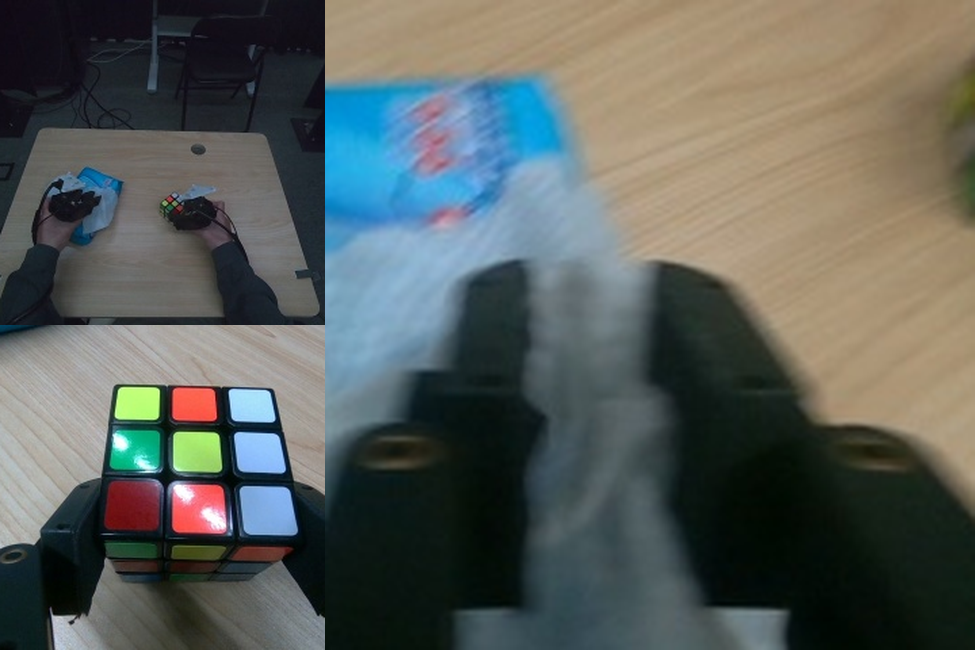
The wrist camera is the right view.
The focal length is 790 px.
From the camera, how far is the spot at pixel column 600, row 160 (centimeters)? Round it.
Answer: The spot at pixel column 600, row 160 sits about 25cm away.
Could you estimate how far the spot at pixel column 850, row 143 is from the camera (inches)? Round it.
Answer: 11in from the camera.
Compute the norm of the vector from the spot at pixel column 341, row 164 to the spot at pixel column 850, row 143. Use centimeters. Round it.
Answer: Approximately 18cm.
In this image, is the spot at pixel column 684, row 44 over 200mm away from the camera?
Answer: yes
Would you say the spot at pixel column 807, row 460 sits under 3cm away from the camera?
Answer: no
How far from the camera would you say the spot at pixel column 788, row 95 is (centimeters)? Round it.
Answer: About 28cm.
